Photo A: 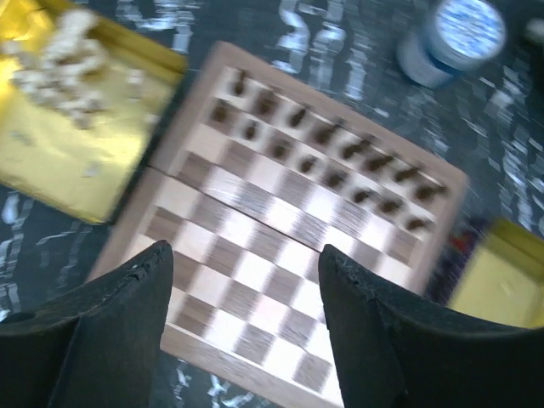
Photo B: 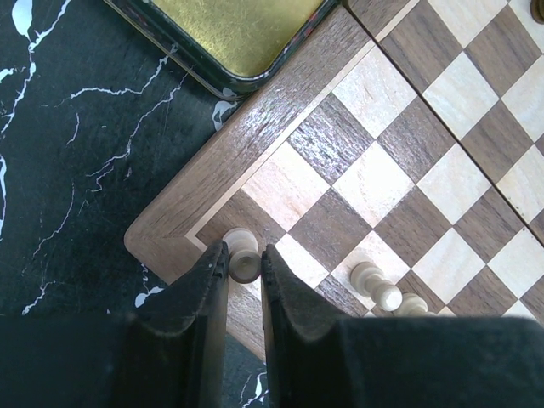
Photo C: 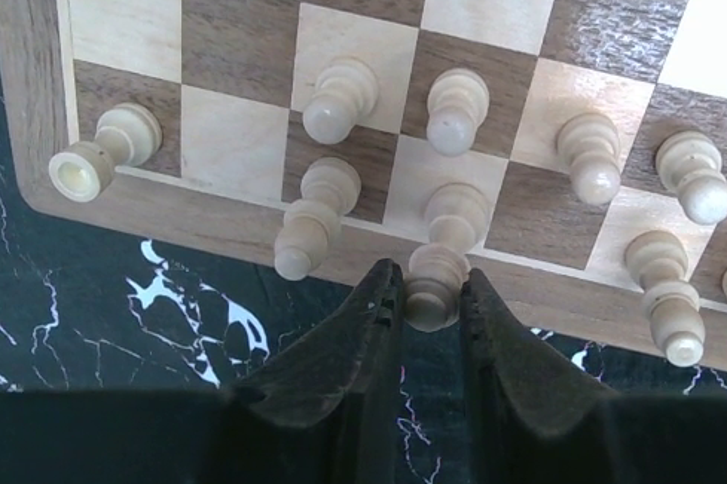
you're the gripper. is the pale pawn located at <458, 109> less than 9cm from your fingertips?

Yep.

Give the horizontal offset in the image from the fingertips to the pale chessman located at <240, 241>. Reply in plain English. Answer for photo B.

Maybe 0.2cm left.

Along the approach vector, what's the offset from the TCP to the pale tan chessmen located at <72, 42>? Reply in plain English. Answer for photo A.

23.6cm along the approach axis.

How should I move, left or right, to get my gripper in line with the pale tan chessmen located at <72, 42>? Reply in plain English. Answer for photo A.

Left for the pale tan chessmen located at <72, 42>.

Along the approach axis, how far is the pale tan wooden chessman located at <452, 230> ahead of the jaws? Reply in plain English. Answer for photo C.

Around 2.1cm forward.

